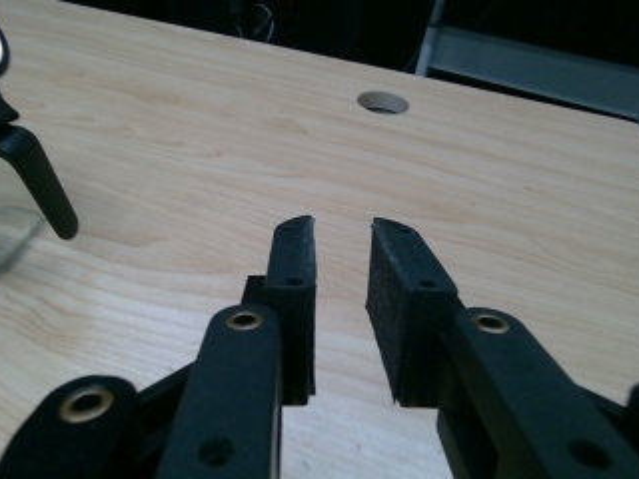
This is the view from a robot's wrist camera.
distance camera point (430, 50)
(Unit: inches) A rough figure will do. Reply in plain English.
61 inches.
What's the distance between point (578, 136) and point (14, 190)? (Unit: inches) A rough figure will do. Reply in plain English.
Looks like 18 inches.
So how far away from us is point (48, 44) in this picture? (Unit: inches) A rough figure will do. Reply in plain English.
The camera is 18 inches from point (48, 44).
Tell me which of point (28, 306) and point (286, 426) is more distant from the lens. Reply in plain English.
Looks like point (28, 306).
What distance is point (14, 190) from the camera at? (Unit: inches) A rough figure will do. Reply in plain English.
Point (14, 190) sits about 11 inches away.
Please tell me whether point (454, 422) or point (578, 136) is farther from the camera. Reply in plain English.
Point (578, 136) lies farther out.
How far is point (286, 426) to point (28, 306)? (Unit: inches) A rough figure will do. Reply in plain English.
~5 inches
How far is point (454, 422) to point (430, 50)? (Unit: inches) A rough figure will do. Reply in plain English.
66 inches
